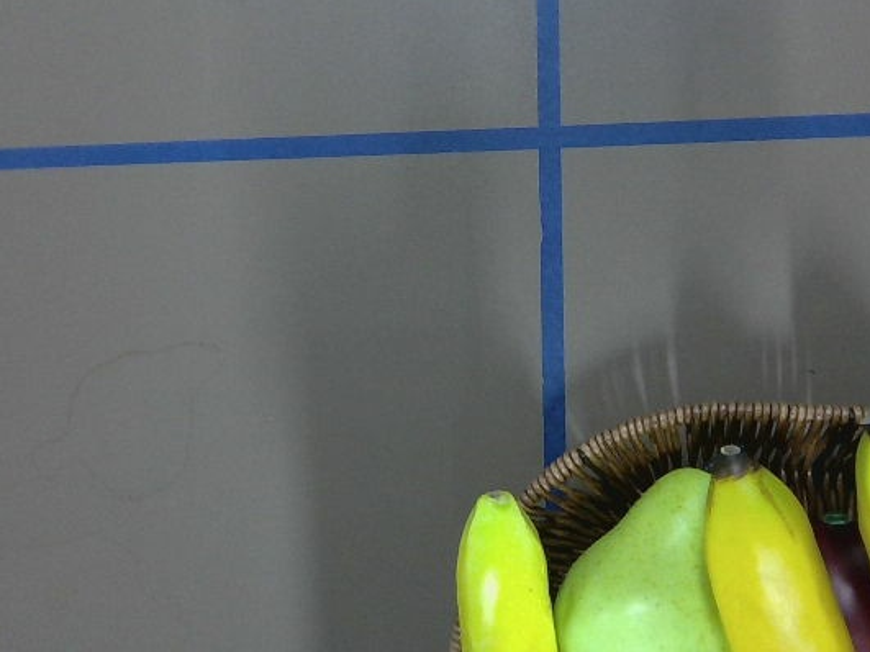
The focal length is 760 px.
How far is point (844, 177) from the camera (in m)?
0.327
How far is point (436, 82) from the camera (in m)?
0.342
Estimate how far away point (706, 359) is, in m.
0.332
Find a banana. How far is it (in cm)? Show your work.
Pixel: (770, 585)
Edge pixels: (710, 574), (814, 539)
Span in the image = √((814 − 710)² + (574 − 539)²) = 110 px
Actual span ≈ 3.4 cm
Distance from the camera = focal length × actual span / span in the image = 760 × 3.4 / 110 = 23.5 cm
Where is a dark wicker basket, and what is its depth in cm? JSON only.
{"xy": [589, 487], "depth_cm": 31.1}
